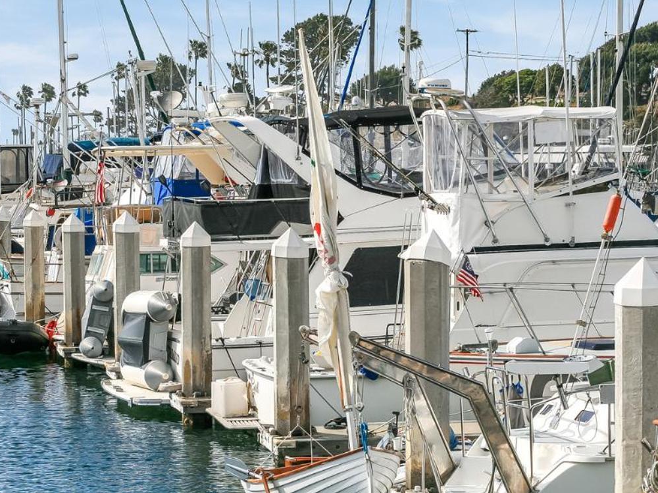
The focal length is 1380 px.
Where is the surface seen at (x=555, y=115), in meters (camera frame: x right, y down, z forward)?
(3.25, -1.89, 19.86)

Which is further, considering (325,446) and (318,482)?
(325,446)

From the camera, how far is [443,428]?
14020 millimetres

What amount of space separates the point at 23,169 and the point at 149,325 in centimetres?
3614

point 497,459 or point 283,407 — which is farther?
point 283,407

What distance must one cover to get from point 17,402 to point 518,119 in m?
11.0

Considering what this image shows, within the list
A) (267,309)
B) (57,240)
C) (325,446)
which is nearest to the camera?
(325,446)

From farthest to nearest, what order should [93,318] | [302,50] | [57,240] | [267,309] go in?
[57,240] > [93,318] > [267,309] > [302,50]

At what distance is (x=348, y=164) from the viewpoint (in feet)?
79.1

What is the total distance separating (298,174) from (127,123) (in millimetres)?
43568

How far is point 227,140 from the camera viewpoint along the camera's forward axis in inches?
1136

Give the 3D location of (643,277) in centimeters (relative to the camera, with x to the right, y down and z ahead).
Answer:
(249, 24, 1087)

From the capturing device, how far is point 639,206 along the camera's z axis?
2165 centimetres

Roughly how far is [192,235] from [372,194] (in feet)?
12.9

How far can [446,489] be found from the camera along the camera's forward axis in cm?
1351

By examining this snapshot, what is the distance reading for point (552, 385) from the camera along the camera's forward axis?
596 inches

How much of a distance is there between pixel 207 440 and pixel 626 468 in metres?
10.5

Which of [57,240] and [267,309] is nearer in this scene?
[267,309]

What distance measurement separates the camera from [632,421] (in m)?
10.9

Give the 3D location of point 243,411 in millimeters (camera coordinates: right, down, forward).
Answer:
(-1257, 2441, 20374)

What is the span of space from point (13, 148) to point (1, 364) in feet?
95.6

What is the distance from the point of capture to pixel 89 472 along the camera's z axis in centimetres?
1910

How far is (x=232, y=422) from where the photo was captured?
19.8 metres
